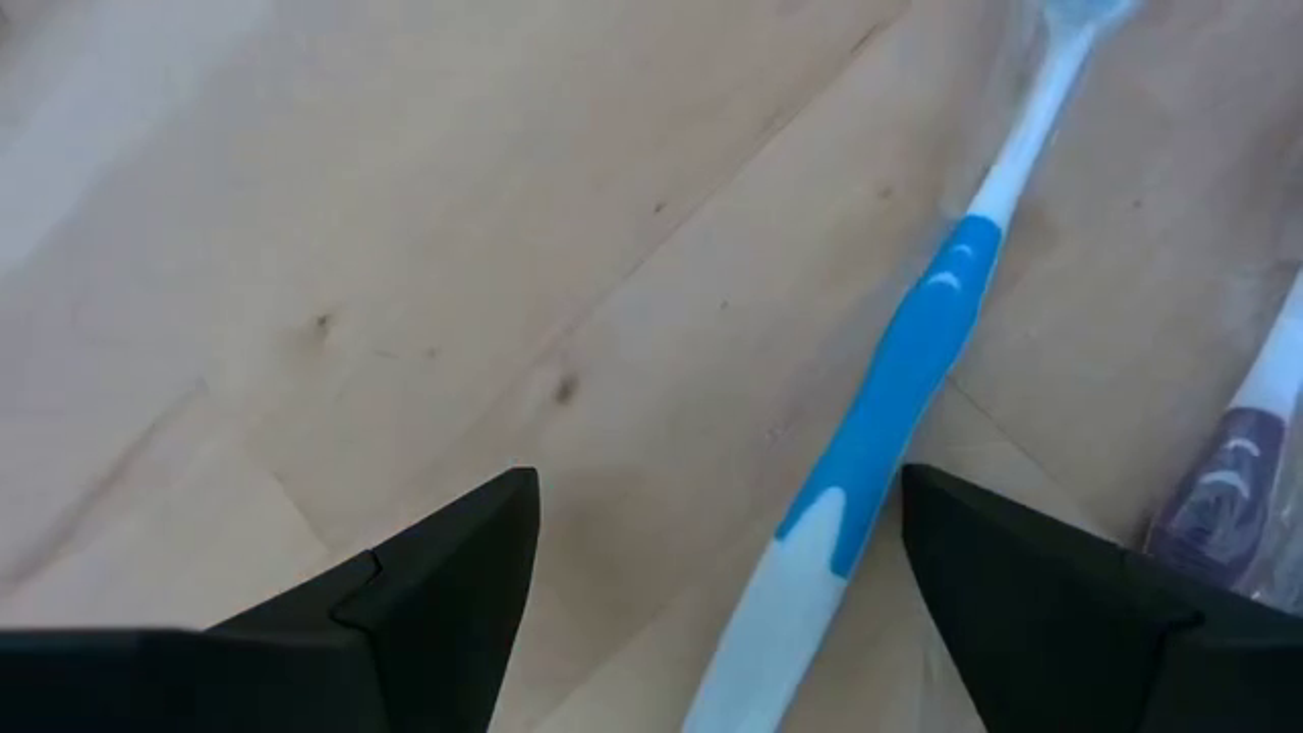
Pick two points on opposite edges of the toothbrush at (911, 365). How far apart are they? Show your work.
Actual size: about 1.0 cm
Opposite edges: (877, 348), (942, 381)
Size in pixels = sqrt((942 - 877)^2 + (381 - 348)^2) = 73 px
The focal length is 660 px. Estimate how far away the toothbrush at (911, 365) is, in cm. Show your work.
Depth = focal length * actual size / size in pixels = 660 * 1.0 / 73 = 9.0 cm
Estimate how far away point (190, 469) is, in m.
0.123
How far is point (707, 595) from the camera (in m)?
0.106
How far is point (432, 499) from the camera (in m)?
0.114
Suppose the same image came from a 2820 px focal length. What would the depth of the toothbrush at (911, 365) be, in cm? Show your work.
Depth = focal length * actual size / size in pixels = 2820 * 1.0 / 73 = 38.6 cm
